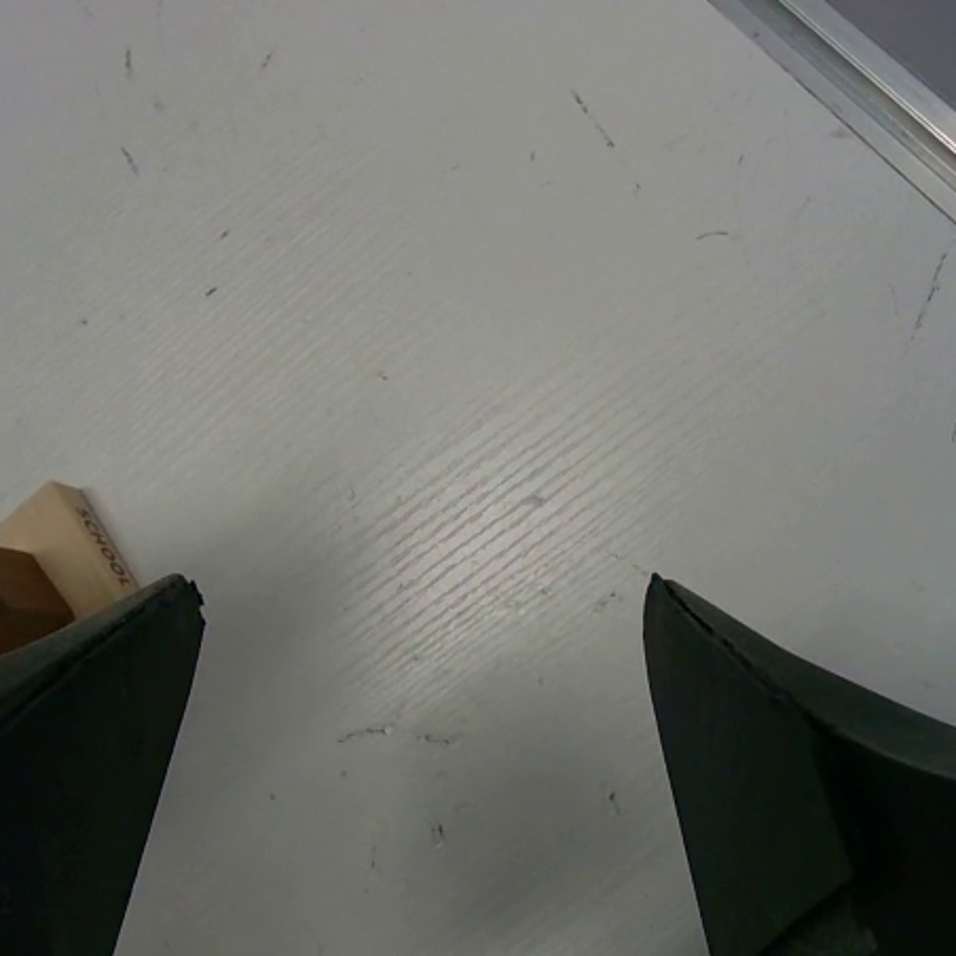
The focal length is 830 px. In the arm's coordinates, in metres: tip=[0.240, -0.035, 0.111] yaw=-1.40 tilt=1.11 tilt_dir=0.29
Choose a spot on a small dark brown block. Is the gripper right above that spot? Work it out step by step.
Small dark brown block: pixel (20, 605)
Where the gripper would land: (516, 632)
Gap right in the picture ~ -0.141 m
Gap up in the picture ~ 0.006 m
Picture right, in the arm's axes = (cos(yaw), sin(yaw)) = (cos(-1.40), sin(-1.40)) = (0.170, -0.985)
Picture up, in the arm's axes = (-sin(yaw), cos(yaw)) = (0.985, 0.170)
Move = gap right * picture right + gap up * picture up = -0.141 * (0.170, -0.985) + 0.006 * (0.985, 0.170) = (-0.018, 0.140) m
New position = tip + move = (0.240, -0.035) + (-0.018, 0.140) = (0.222, 0.105) m
Distance to move = sqrt((-0.018)**2 + 0.140**2) = 0.141 m
Lined up (within 0.02 m)? 0.141 >= 0.02, so no
